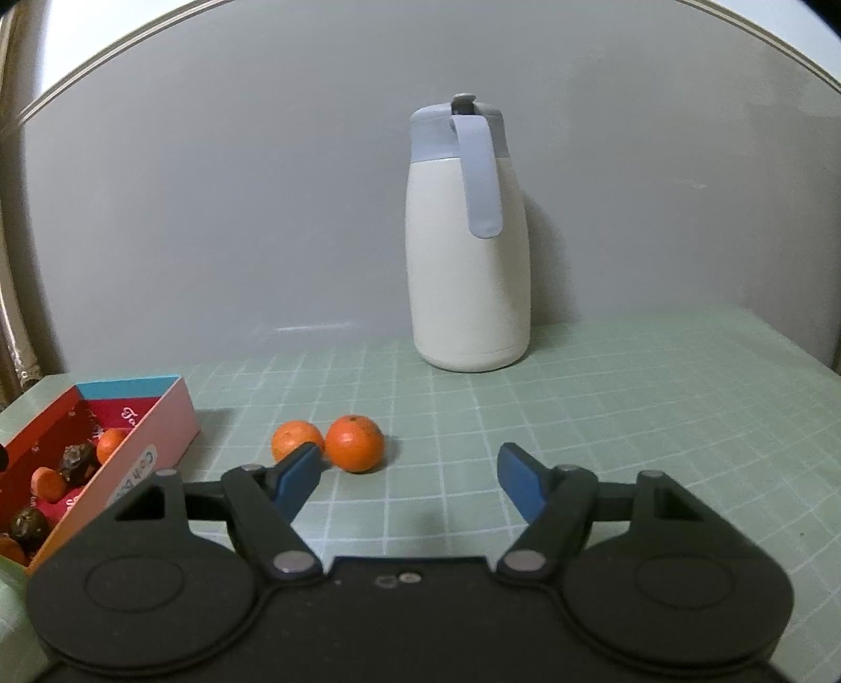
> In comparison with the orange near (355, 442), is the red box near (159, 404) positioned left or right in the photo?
left
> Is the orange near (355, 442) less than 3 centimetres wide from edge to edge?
no
